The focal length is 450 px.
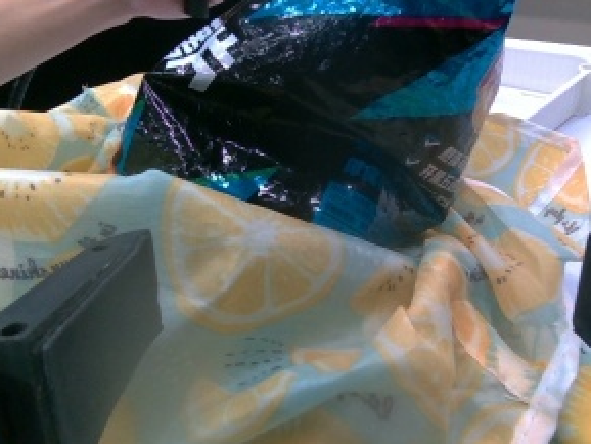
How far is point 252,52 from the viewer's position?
12.1 centimetres

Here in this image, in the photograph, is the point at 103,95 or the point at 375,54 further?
the point at 103,95

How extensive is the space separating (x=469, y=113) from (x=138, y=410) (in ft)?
0.376

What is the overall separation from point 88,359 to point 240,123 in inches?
3.21

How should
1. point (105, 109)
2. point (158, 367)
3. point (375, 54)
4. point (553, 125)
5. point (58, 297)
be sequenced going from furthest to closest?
point (553, 125) > point (105, 109) > point (375, 54) > point (158, 367) > point (58, 297)

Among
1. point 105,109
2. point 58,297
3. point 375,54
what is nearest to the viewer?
point 58,297

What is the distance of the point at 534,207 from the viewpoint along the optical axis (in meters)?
0.191

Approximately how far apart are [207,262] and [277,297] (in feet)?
0.064

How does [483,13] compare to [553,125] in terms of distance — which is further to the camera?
[553,125]

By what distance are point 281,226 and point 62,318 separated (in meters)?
0.058

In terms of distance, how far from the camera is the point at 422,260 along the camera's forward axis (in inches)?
5.26

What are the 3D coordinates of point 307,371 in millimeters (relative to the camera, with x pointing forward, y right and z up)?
(110, 3, -37)

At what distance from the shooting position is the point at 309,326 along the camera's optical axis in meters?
0.117

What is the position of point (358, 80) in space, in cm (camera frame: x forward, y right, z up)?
(11.8, 1.7, 3.8)

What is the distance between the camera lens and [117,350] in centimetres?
7.7

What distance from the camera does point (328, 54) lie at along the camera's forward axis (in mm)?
116

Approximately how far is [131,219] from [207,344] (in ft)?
0.123

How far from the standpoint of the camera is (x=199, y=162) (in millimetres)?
131

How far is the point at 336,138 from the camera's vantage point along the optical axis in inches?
5.03

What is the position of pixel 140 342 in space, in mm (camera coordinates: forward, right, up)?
(85, -29, -22)

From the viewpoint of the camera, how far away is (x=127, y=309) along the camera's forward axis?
0.260 feet

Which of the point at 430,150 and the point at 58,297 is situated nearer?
the point at 58,297
